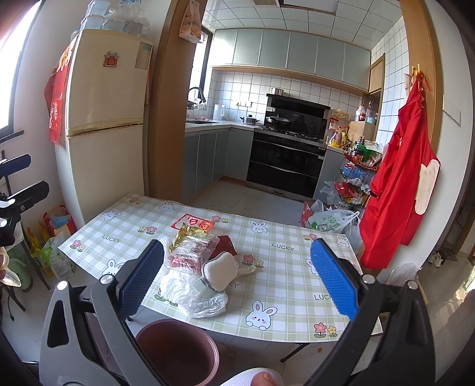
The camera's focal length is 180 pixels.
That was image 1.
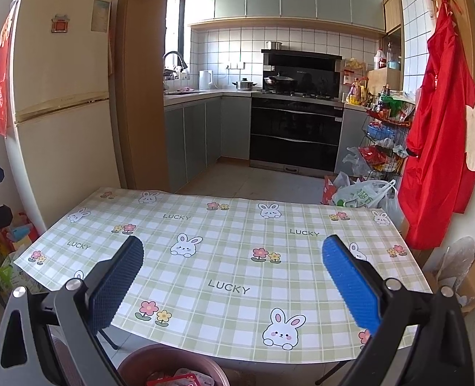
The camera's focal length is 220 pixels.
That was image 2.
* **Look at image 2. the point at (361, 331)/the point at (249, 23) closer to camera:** the point at (361, 331)
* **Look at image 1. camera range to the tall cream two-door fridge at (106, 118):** 66.0 centimeters
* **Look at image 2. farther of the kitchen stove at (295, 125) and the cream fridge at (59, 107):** the kitchen stove
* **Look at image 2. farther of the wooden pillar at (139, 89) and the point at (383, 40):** the point at (383, 40)
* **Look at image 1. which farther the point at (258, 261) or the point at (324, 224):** the point at (324, 224)
